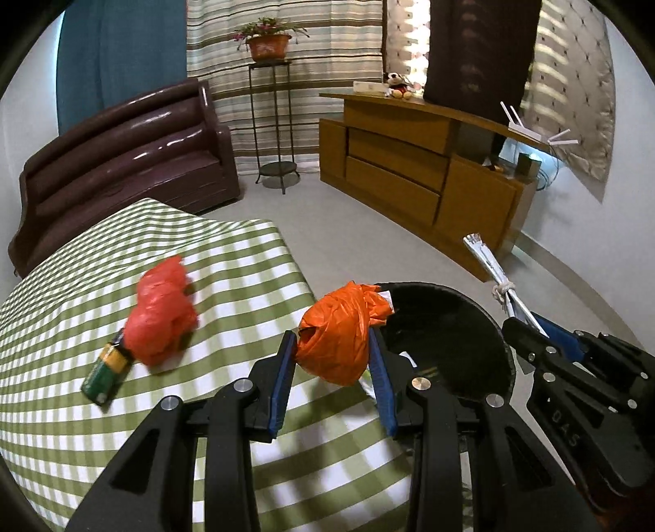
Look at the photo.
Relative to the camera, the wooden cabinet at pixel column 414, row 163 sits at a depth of 105.9 cm.
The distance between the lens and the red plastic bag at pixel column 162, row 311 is 14.9 cm.
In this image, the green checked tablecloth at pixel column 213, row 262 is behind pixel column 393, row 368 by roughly 14.7 cm.
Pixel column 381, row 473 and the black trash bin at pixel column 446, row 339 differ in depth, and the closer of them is pixel column 381, row 473.
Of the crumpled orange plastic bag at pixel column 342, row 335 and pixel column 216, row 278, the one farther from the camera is pixel column 216, row 278.
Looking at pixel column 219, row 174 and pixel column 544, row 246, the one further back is pixel column 219, row 174.
